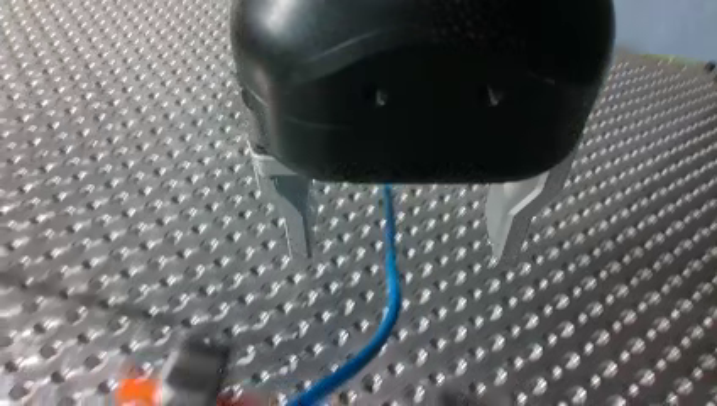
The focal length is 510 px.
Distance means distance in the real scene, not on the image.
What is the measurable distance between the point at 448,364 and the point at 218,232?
14.5 cm

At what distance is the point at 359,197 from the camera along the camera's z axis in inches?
13.22

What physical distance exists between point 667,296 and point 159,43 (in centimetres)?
42.9

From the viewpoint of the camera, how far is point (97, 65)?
1.310 feet

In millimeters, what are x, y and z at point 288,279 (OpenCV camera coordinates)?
(-40, 35, 276)

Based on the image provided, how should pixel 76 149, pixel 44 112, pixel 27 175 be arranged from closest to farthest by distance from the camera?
pixel 27 175 < pixel 76 149 < pixel 44 112

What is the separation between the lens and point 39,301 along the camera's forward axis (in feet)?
0.79

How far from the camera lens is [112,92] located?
37.7 cm

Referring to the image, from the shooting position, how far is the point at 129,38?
0.44 meters

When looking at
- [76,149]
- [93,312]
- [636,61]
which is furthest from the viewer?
[636,61]

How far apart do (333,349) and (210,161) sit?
0.16 m

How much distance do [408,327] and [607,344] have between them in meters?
0.11

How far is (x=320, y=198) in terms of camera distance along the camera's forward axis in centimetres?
32.9

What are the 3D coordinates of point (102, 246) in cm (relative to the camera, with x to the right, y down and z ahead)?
(-13.7, 1.7, 27.1)

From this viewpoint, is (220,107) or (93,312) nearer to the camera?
(93,312)

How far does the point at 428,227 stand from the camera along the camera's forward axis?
1.087 feet

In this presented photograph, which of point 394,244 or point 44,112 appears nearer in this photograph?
point 394,244

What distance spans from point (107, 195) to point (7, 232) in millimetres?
52

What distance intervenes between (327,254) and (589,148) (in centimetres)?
26.7

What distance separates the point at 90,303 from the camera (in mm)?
245

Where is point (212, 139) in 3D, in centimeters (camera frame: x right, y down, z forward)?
(-10.4, -5.2, 35.4)

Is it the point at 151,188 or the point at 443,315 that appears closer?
the point at 443,315

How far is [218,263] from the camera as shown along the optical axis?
275 mm
